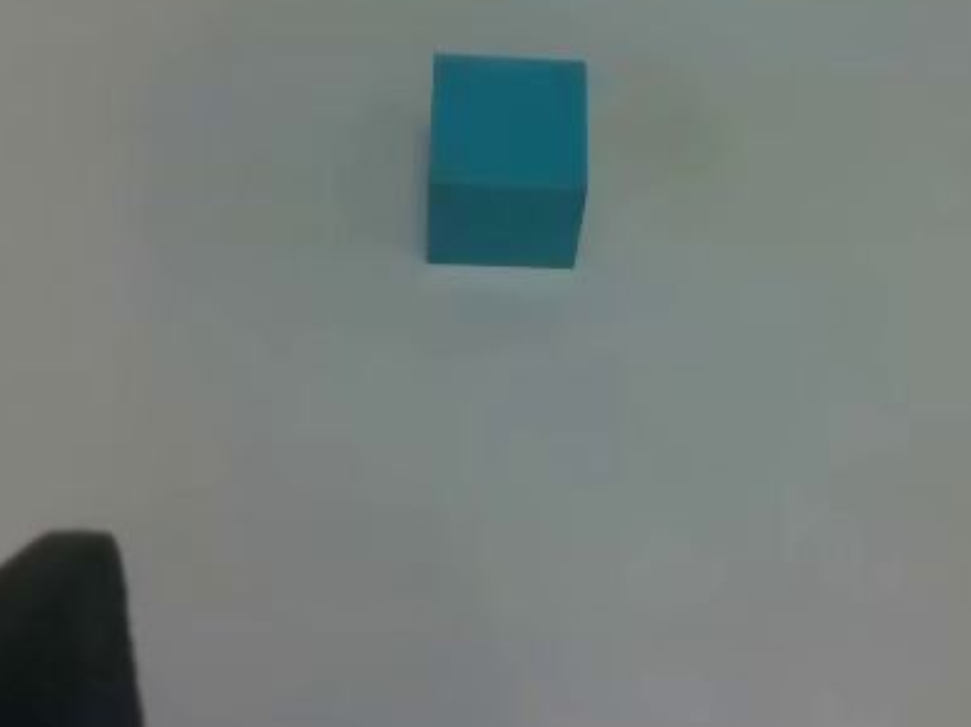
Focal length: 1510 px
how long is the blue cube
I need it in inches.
Lengthwise, the blue cube comes in at around 2.1 inches.

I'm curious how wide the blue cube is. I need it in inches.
Edge to edge, the blue cube spans 1.5 inches.

